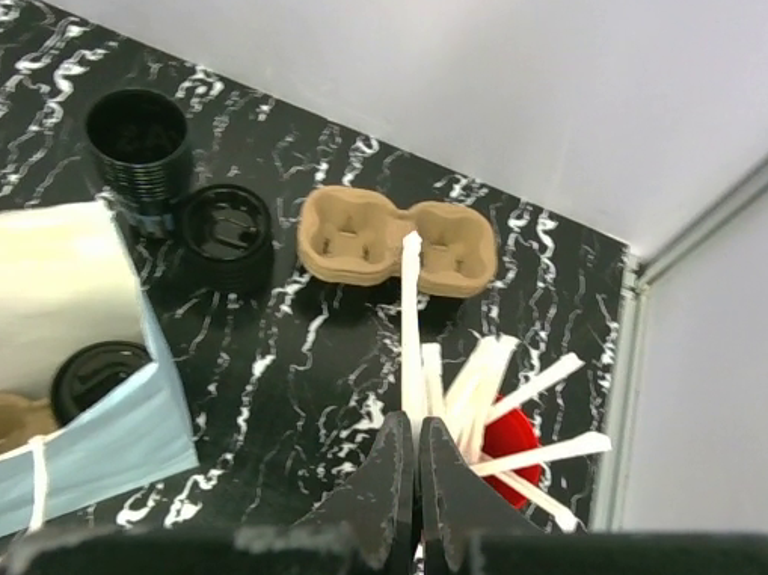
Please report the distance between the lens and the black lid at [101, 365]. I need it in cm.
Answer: Depth: 44.5 cm.
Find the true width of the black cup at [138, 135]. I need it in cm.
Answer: Around 8.2 cm across.
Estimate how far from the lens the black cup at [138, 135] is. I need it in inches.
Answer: Depth: 22.7 in.
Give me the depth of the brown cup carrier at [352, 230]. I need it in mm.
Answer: That's 667 mm.
